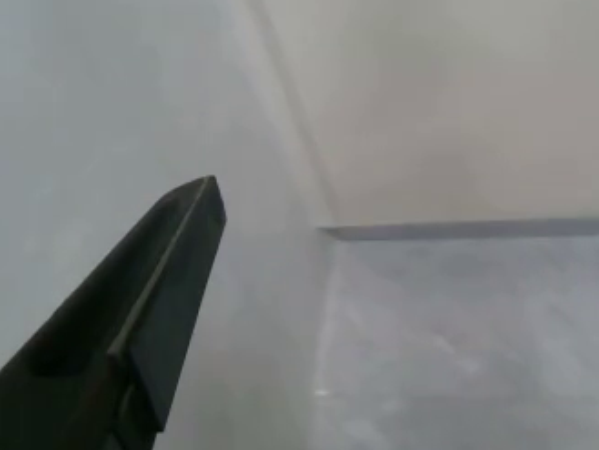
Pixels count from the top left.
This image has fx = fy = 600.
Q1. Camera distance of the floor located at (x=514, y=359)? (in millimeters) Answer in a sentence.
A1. The floor located at (x=514, y=359) has a depth from the camera of 791 mm.

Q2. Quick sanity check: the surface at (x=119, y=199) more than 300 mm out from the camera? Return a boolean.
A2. True

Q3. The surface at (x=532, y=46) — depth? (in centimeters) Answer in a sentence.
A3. The z-distance from the camera to the surface at (x=532, y=46) is 56.9 cm.

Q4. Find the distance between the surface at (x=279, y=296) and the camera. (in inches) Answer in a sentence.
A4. Looking through the camera, the surface at (x=279, y=296) is about 29.7 in away.

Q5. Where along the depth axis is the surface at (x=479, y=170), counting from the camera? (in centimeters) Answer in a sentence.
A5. From where the picture was taken, the surface at (x=479, y=170) is about 72.0 cm away.

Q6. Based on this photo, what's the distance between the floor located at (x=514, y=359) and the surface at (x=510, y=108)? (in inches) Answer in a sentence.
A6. The distance separating the floor located at (x=514, y=359) and the surface at (x=510, y=108) is roughly 14.5 in.

